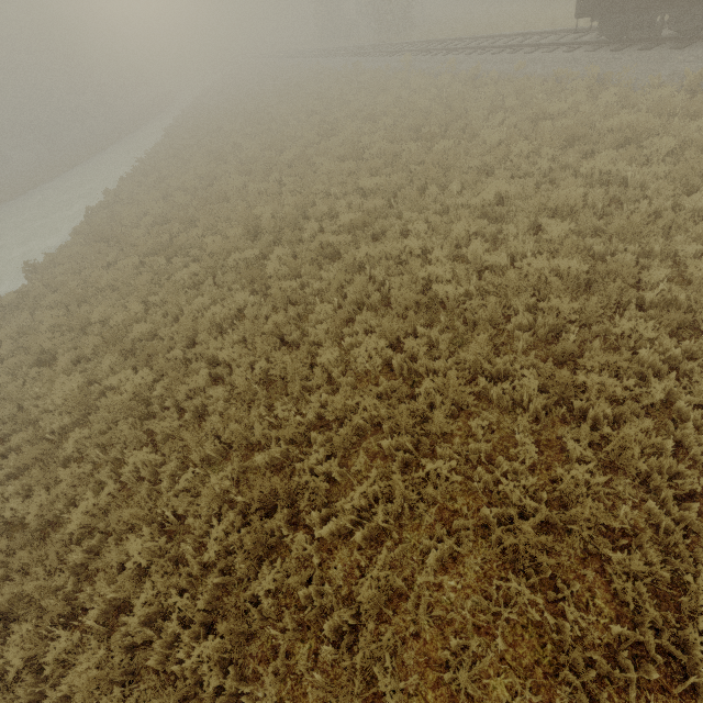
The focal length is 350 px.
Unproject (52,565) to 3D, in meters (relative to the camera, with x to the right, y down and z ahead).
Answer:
(-4.64, 3.31, 5.45)

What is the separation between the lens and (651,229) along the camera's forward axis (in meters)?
6.40

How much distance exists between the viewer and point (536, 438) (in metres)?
4.98

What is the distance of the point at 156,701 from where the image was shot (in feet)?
12.6

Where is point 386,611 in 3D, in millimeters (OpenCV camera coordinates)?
(393, 2950, 3992)

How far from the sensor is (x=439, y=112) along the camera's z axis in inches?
536

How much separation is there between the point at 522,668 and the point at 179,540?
4818 mm

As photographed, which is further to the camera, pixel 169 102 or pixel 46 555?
pixel 169 102

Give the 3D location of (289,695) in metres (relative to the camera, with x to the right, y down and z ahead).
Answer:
(-0.69, 3.82, 3.90)

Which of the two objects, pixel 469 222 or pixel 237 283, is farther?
pixel 237 283

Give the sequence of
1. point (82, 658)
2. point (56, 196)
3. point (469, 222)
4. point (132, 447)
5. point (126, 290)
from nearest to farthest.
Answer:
point (82, 658)
point (132, 447)
point (469, 222)
point (126, 290)
point (56, 196)

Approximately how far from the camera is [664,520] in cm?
387

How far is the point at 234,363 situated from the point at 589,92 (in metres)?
13.7

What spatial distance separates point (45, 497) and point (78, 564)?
60.0 inches

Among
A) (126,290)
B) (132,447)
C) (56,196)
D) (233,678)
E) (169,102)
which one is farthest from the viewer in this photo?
(169,102)

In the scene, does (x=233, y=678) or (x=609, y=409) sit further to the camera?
(x=609, y=409)

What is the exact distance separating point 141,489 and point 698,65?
17.7m

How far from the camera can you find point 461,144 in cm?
1138

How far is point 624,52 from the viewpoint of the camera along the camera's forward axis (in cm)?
1199

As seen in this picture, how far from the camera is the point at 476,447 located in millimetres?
4969

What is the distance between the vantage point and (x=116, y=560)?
205 inches

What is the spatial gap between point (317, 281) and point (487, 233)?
4132mm

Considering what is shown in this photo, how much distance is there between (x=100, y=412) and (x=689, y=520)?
9866mm
